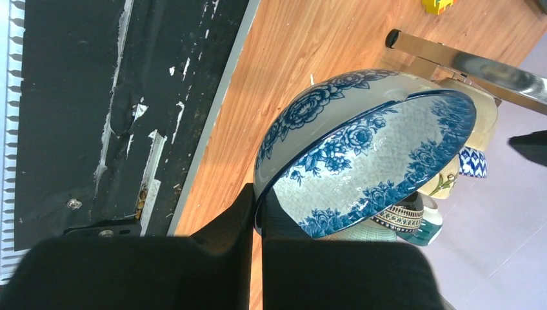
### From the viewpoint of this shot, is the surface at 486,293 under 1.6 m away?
yes

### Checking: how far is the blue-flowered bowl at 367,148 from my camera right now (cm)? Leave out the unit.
18.6

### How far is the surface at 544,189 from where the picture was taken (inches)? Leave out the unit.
23.5

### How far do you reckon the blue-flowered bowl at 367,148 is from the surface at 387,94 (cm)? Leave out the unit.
8.6

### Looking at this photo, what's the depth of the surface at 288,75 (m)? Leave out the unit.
0.303

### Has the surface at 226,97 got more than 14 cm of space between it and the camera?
yes

